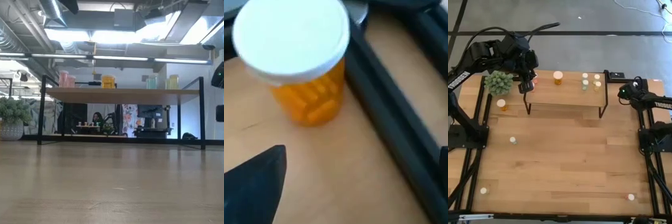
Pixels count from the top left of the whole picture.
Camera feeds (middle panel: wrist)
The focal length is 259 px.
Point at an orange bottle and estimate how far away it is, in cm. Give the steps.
Pixel: (297, 51)
Endpoints: (266, 80), (347, 12)
Size in the image = sqrt((347 - 266)^2 + (80 - 12)^2) = 106 px
Physical size ≈ 4.1 cm
Distance = focal length * physical size / size in the image = 259 * 4.1 / 106 = 10.0 cm
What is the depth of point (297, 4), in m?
0.103
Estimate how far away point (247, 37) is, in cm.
9.8
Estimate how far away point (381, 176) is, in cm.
14.1
